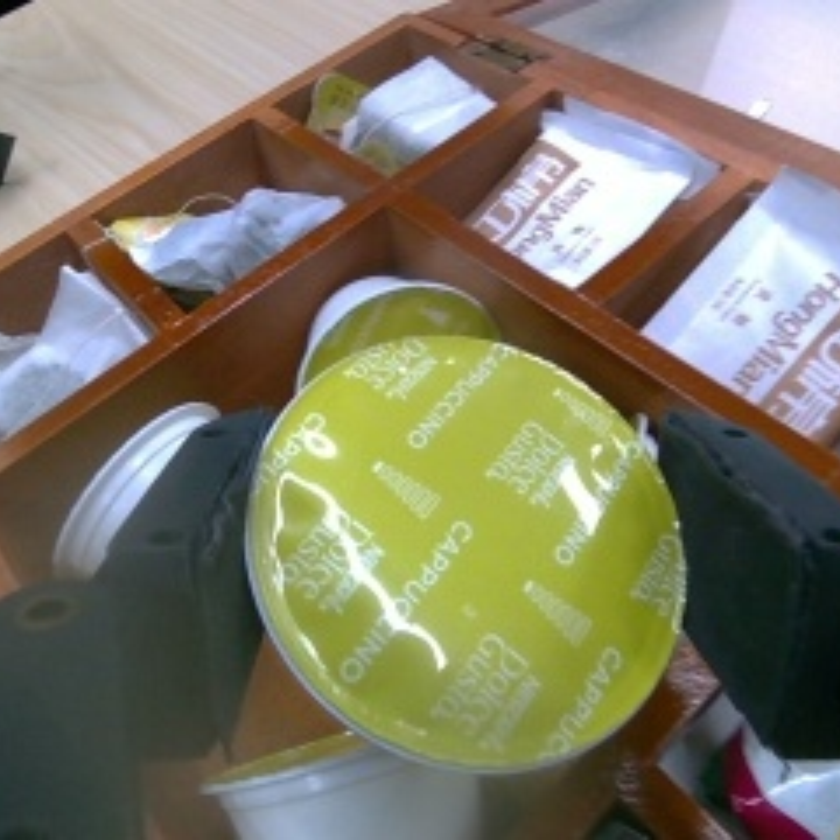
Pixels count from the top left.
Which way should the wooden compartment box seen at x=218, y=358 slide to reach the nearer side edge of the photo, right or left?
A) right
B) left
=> B
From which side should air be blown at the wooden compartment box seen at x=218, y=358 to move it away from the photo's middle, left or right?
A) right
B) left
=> A
